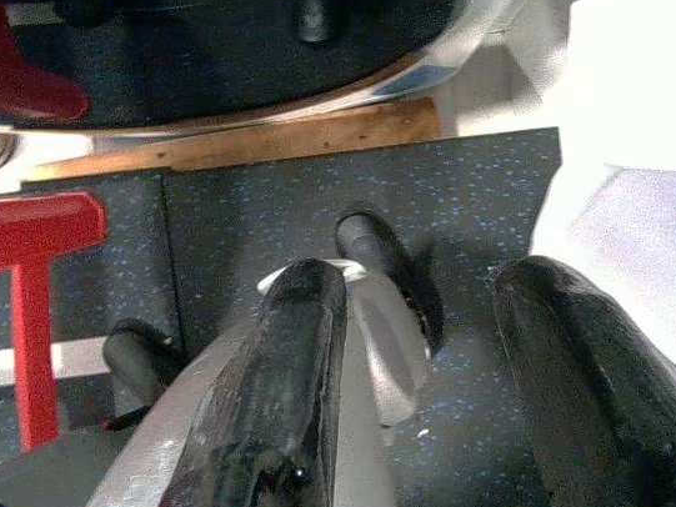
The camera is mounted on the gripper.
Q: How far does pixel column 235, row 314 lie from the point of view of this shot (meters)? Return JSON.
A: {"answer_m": 0.639}
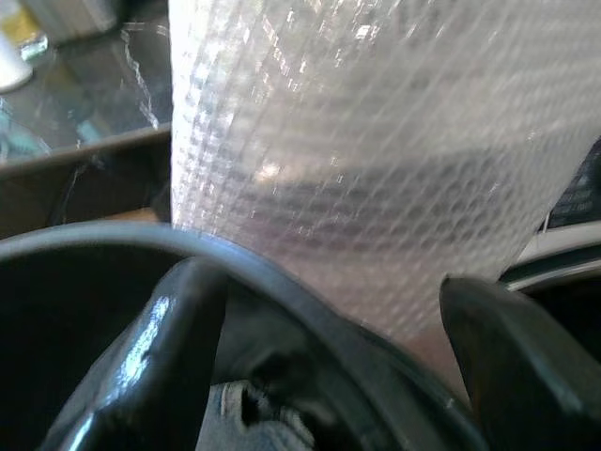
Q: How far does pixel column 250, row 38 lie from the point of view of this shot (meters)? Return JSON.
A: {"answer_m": 0.133}
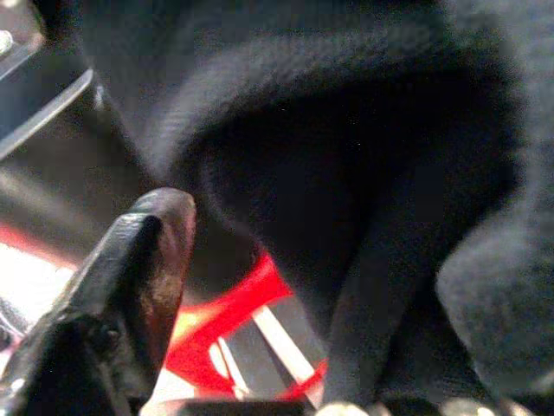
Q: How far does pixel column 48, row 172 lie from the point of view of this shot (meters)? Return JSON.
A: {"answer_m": 0.234}
